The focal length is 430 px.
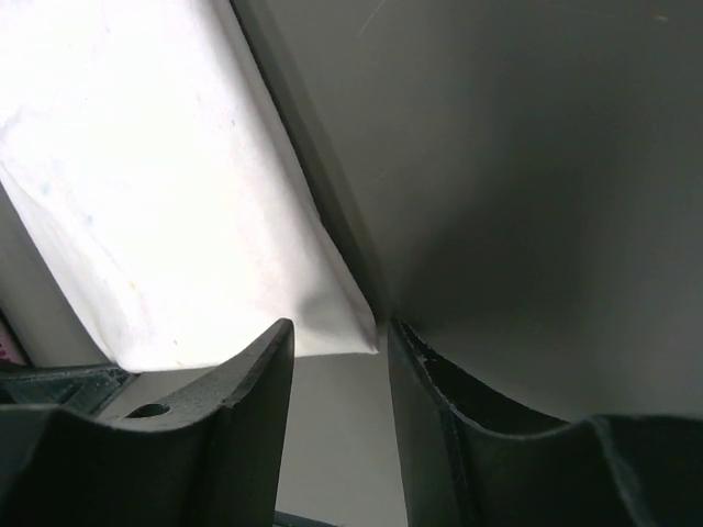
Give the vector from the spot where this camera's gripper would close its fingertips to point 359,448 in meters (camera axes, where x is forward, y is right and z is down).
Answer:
(0.040, 0.007, 0.060)

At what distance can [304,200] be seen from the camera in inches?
5.83

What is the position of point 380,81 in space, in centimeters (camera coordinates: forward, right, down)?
(11.7, 0.8, -5.1)

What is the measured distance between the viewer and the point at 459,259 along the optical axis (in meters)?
0.12

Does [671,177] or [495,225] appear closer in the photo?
[671,177]

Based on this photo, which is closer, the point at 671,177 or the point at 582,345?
the point at 671,177

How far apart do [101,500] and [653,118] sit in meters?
0.11

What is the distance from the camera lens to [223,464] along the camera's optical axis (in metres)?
0.06

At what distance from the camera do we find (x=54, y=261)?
287 mm

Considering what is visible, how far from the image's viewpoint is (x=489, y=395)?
0.08m

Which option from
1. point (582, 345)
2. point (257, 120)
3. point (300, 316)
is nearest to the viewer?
point (582, 345)

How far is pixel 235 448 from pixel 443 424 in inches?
1.32

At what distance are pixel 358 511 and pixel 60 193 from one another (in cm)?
23.7

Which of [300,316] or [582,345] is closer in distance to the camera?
[582,345]

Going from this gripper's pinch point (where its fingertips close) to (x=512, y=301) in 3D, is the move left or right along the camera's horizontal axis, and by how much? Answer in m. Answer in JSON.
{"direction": "right", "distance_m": 0.048}

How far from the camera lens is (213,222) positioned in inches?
6.96

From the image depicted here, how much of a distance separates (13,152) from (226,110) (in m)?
0.20

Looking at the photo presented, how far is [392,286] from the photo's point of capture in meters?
0.14

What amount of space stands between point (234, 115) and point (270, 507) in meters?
0.12

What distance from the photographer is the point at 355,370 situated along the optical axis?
0.17m

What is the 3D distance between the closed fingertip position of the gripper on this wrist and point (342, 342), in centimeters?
0.8

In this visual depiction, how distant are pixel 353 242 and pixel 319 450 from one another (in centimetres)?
11.9

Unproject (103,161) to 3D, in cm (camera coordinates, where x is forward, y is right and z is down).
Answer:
(20.6, -12.0, -5.1)

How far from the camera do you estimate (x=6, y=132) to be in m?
0.26

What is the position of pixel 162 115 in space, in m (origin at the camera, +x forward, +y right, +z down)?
(0.167, -0.074, -0.059)

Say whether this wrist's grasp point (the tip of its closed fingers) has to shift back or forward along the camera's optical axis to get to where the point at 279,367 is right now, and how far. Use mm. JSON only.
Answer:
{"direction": "back", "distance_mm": 34}

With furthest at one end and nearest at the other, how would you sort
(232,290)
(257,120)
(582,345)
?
(232,290) > (257,120) > (582,345)
